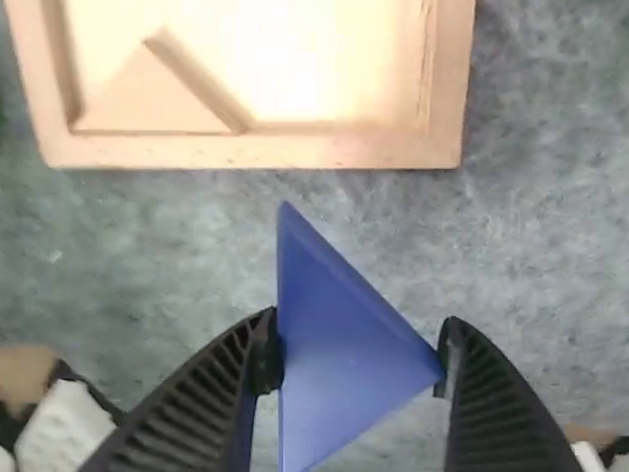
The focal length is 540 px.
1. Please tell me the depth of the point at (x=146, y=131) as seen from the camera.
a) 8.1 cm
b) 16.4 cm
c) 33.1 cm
b)
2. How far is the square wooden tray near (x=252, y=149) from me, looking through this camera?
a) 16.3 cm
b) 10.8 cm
a)
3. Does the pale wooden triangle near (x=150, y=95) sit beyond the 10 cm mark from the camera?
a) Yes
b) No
a)
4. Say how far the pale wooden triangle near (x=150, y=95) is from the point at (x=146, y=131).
1.1 cm
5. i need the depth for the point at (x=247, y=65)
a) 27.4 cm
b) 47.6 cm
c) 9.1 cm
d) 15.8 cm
d)
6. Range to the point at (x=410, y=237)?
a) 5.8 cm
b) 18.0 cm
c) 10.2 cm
b)
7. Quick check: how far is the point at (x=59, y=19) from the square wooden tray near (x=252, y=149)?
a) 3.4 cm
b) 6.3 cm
b)
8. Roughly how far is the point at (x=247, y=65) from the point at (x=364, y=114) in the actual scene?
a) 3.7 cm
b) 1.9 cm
a)
